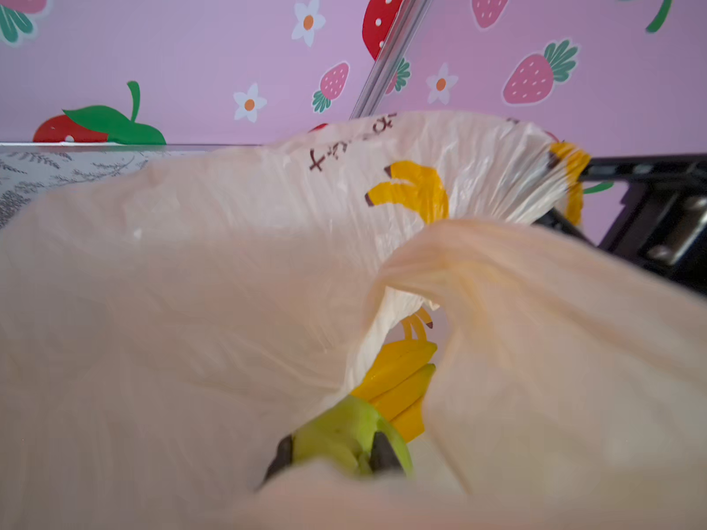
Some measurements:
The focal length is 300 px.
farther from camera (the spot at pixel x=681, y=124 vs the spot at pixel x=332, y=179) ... the spot at pixel x=681, y=124
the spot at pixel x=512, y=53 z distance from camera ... 0.499 m
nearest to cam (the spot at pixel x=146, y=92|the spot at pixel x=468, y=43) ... the spot at pixel x=146, y=92
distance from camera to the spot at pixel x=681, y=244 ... 0.133 m
